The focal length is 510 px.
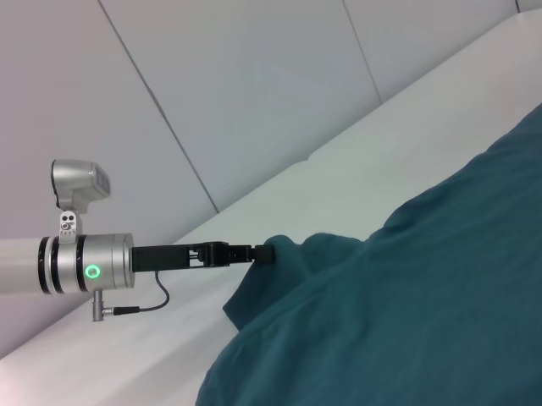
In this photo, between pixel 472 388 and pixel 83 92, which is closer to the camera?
pixel 472 388

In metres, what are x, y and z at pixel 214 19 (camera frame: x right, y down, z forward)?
(-0.098, -0.297, 0.824)

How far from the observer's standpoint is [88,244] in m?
0.474

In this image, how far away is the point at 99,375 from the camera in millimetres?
573

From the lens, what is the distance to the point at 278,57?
0.887m

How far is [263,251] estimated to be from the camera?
1.781ft

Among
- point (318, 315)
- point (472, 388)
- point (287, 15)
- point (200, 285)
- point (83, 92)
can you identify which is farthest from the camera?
point (287, 15)

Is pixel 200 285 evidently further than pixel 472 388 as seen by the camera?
Yes

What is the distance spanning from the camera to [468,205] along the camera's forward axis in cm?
52.1

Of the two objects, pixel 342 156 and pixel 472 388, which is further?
pixel 342 156

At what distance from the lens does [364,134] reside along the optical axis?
2.886 feet

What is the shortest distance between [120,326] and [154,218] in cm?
22.9

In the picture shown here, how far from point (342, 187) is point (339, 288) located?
10.78 inches

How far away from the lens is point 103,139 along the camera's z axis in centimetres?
78.6

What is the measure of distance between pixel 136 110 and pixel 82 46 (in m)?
0.116

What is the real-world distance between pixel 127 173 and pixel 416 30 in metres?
0.611

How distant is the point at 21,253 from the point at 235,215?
0.410 meters

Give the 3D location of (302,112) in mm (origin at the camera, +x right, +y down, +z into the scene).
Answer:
(49, -170, 929)

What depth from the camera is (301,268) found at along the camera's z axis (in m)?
0.529

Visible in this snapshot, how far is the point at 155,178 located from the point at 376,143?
0.360 m

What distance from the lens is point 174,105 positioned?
2.707ft

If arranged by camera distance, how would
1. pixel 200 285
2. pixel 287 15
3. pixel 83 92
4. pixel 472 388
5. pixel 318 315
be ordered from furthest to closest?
1. pixel 287 15
2. pixel 83 92
3. pixel 200 285
4. pixel 318 315
5. pixel 472 388

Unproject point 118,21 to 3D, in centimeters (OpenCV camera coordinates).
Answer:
(-23.2, -27.1, 76.1)
